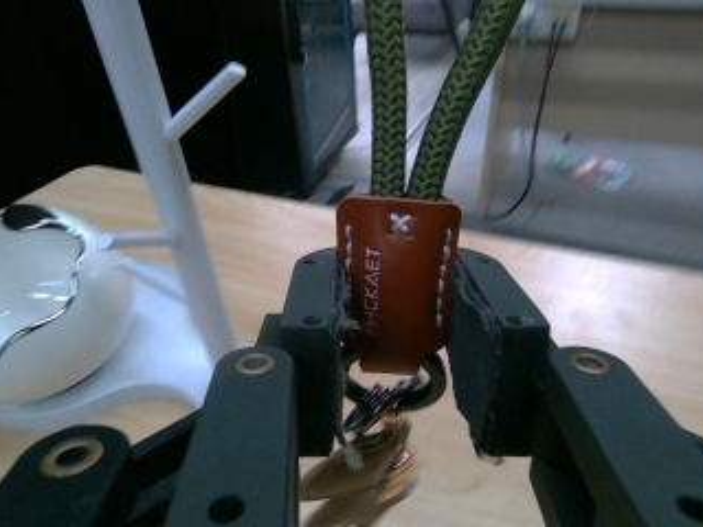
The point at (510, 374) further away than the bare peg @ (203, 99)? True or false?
false
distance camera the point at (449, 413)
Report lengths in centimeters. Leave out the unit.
30.5
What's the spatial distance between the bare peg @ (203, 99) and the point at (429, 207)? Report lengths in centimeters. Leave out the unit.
15.1
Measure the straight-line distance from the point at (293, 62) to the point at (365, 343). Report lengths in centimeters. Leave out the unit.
139.4
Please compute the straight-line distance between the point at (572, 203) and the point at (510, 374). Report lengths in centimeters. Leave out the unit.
169.5
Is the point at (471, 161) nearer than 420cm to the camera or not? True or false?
true
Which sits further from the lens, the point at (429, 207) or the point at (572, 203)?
point at (572, 203)
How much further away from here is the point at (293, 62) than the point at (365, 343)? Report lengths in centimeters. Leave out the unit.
125.4
